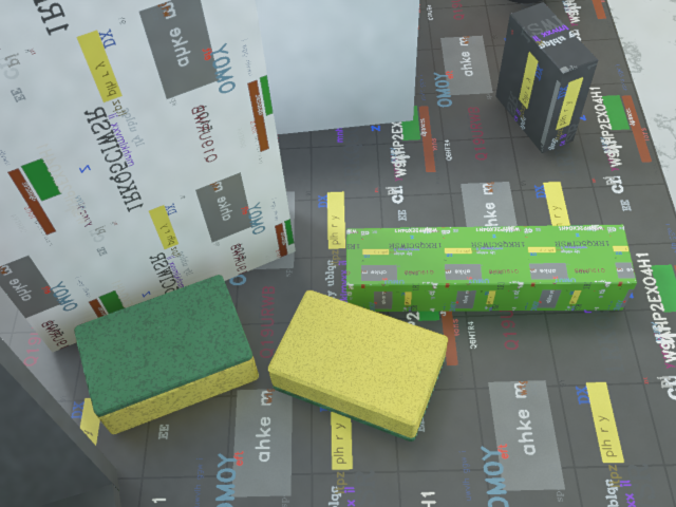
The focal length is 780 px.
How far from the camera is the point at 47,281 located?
472mm

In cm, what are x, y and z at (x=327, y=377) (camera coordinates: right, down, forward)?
(-0.6, 7.7, 48.0)

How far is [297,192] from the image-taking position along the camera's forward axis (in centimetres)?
60.0

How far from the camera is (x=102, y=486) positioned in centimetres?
46.4

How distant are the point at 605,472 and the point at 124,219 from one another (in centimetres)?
32.7

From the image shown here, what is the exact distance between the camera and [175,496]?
47.4 centimetres

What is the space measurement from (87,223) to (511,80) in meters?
0.346

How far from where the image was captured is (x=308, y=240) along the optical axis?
57.5 centimetres

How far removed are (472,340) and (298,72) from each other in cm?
23.5

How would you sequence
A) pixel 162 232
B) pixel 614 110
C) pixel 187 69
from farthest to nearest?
pixel 614 110
pixel 162 232
pixel 187 69

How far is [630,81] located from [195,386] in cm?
43.1

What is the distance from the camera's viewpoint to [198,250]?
0.517 m

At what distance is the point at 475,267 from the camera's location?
51.3 centimetres

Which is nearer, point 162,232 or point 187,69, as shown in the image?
point 187,69

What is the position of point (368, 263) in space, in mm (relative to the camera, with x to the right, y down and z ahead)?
(20, 7, 518)

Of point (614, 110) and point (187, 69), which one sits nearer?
point (187, 69)

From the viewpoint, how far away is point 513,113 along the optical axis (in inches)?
24.71

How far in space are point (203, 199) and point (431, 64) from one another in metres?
0.283

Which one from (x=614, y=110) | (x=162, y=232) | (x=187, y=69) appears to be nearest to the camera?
(x=187, y=69)

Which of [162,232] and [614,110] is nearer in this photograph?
[162,232]

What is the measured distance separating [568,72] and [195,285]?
0.295 meters

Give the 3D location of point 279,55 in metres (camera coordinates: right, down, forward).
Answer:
(-0.043, -0.145, 0.565)

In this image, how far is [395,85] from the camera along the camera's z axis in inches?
23.67
